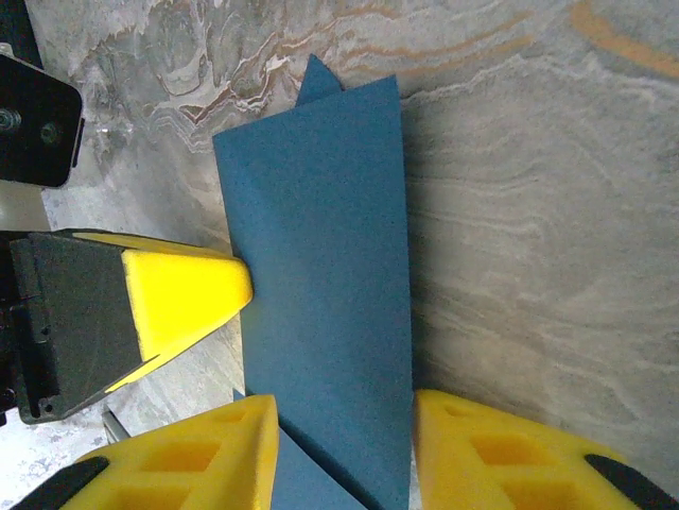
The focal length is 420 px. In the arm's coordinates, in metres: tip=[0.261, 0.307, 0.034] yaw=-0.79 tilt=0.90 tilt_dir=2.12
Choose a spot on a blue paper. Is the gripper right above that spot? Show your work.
Blue paper: pixel (312, 175)
Spot straight below the gripper: (378, 395)
Gap right in the image ~ -0.023 m
Gap up in the image ~ 0.051 m
Image right, in the arm's axes = (cos(yaw), sin(yaw)) = (cos(-0.79), sin(-0.79)) = (0.704, -0.710)
Image up, in the arm's axes = (-sin(yaw), cos(yaw)) = (0.710, 0.704)
Move = gap right * image right + gap up * image up = -0.023 * (0.704, -0.710) + 0.051 * (0.710, 0.704) = (0.020, 0.052) m
New position = tip + move = (0.261, 0.307) + (0.020, 0.052) = (0.281, 0.359) m
Length of the move = sqrt(0.020**2 + 0.052**2) = 0.056 m
Lined up (within 0.02 m)? 0.056 >= 0.02, so no
